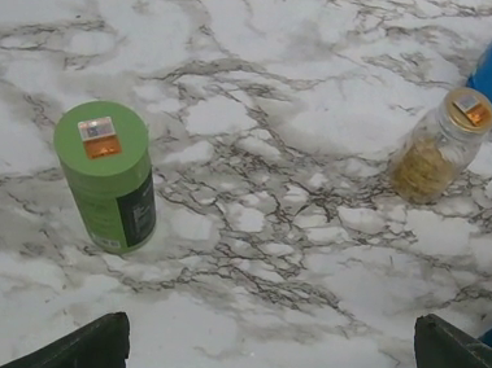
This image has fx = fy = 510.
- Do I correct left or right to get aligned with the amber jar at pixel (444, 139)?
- Right.
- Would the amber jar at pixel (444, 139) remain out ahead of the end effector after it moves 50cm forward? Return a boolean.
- False
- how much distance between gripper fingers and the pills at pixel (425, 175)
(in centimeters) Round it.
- Approximately 28cm.
